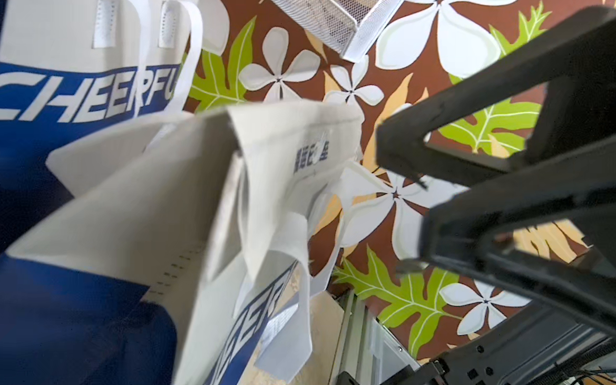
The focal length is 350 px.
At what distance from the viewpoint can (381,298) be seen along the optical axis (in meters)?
0.666

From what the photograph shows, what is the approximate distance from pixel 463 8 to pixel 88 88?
0.511 metres

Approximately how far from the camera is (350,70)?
1.928 ft

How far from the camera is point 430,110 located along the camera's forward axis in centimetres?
11.9

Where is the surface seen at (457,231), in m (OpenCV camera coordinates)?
(0.035, 0.009, 0.084)

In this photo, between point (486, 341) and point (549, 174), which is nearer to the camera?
point (549, 174)

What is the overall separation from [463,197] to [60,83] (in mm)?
208

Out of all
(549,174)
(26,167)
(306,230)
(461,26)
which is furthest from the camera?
(461,26)

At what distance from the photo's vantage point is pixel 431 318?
0.647m

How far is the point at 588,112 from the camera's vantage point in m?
0.122

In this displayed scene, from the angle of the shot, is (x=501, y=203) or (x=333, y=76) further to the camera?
(x=333, y=76)

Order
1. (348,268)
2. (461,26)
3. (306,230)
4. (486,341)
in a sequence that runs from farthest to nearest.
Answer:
1. (348,268)
2. (461,26)
3. (486,341)
4. (306,230)

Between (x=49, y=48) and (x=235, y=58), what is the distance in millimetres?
484

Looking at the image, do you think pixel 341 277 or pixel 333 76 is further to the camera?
pixel 341 277

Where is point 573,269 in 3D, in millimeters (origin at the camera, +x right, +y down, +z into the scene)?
(68, 19, 92)

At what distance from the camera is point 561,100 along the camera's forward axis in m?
0.121

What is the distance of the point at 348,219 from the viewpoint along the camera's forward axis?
0.638 m

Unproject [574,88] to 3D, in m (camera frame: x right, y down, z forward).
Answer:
(0.085, -0.031, 0.118)

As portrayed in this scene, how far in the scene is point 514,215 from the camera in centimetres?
8.1

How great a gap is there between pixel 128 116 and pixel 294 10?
1.004 feet

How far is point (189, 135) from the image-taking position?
0.077m

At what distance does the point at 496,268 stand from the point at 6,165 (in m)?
0.238
